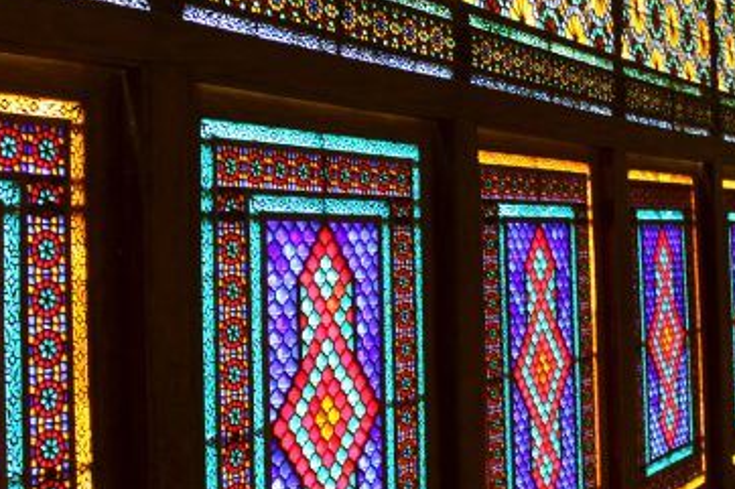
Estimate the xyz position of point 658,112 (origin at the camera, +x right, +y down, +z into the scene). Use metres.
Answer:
(1.19, -0.54, 5.15)

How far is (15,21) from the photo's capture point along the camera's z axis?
2275 millimetres

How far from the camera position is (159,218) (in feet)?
8.45

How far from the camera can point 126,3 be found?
8.33ft

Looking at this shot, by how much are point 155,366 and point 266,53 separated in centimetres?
75

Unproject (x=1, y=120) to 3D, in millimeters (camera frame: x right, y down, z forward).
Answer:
(-655, -225, 2388)

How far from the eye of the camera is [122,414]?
2.56 meters

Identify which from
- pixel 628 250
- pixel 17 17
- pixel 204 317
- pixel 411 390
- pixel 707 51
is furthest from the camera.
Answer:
pixel 707 51

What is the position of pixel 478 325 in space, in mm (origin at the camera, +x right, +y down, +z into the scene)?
(321, 235, 3719)

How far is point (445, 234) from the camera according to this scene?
364cm

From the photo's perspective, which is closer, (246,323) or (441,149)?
(246,323)

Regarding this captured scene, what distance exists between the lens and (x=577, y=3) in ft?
14.8

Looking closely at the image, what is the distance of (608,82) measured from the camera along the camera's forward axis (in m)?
4.70

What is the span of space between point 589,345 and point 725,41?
226 cm

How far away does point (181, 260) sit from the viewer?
2.62 metres

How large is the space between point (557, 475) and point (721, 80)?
102 inches

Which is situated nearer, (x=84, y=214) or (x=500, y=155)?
(x=84, y=214)

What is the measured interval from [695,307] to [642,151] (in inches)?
40.1

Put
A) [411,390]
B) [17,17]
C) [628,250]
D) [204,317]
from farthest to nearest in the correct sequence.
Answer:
1. [628,250]
2. [411,390]
3. [204,317]
4. [17,17]

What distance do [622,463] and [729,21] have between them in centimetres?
263

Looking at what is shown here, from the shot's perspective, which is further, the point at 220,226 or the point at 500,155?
the point at 500,155

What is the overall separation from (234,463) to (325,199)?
0.70 metres

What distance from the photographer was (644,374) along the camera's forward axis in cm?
498
